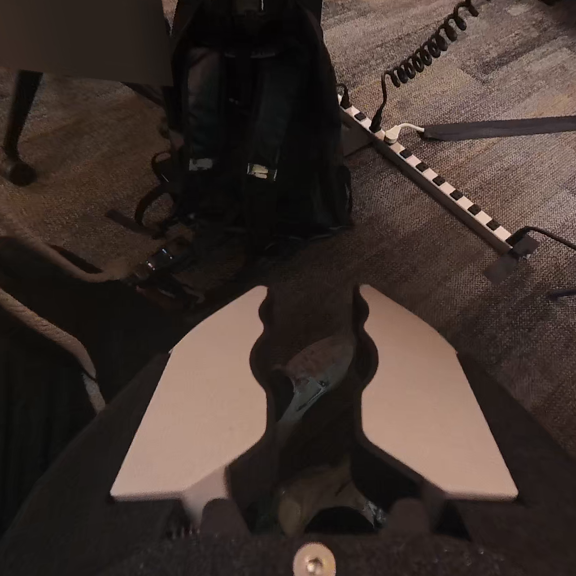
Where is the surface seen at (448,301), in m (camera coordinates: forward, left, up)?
(0.841, -0.390, -0.035)

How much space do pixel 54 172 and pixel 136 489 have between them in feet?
3.768

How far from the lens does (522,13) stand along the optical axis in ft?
4.996

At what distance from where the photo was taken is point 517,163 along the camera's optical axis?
1083mm

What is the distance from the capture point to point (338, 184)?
0.792 meters

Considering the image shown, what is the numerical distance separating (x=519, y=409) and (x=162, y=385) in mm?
80

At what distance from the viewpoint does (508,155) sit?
3.600 ft

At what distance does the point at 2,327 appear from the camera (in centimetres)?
24.4

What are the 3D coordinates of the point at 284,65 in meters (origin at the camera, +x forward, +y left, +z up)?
(0.614, 0.002, 0.357)

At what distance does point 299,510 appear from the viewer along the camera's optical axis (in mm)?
529

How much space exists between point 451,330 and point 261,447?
2.732 ft

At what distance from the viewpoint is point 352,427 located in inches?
27.89

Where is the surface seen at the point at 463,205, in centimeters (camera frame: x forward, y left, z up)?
(94.7, -47.1, 21.7)

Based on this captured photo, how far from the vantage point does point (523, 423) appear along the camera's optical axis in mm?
70

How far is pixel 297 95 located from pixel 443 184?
1.754 feet

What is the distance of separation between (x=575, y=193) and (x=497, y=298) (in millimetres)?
493

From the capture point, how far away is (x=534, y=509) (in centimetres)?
5.5
